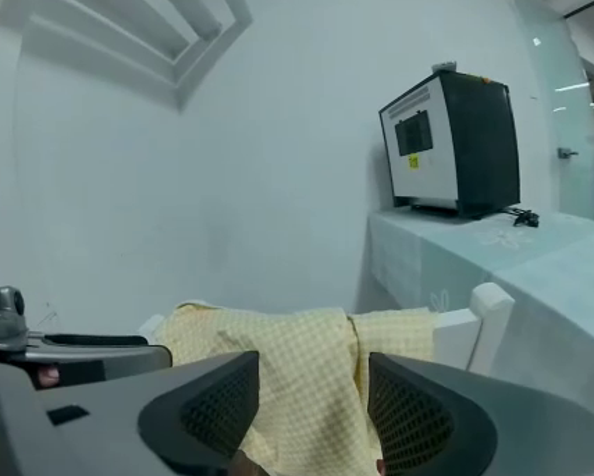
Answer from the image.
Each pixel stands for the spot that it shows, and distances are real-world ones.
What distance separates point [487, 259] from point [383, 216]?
63 cm
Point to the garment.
[298, 377]
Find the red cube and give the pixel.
I can't see the red cube here.
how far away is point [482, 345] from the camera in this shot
13 cm
